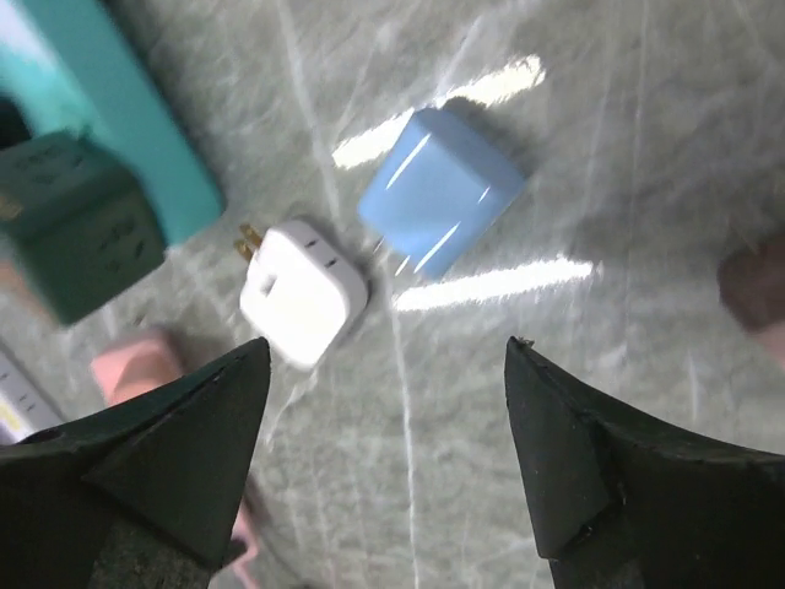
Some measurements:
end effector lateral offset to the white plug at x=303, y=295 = Left by 4.0 cm.
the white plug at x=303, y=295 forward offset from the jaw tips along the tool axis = 5.8 cm.
